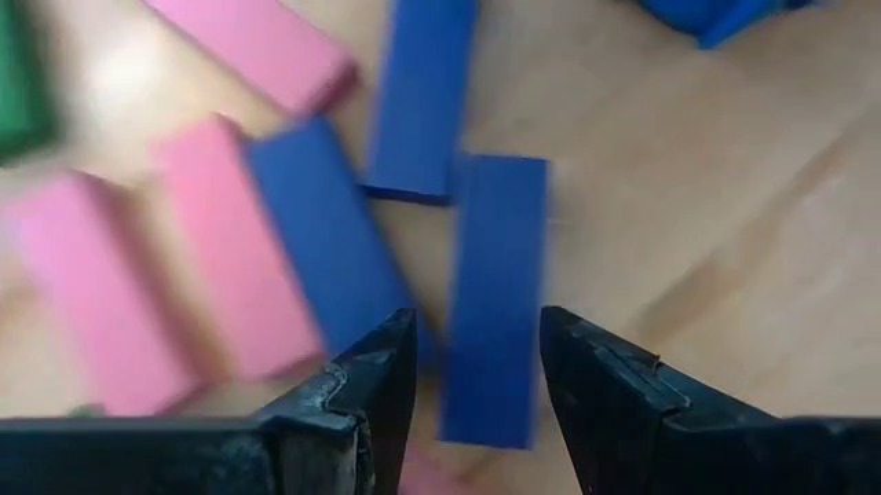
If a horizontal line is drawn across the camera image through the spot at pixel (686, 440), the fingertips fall above it.
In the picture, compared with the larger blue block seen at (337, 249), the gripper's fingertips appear lower.
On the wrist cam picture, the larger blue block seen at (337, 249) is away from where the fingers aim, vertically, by 17 mm up.
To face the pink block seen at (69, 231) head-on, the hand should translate 108 mm left and 21 mm up.
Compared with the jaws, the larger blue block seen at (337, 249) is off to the left.
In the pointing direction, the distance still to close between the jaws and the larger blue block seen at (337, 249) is 10 mm.
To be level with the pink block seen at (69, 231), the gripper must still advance 13 mm.
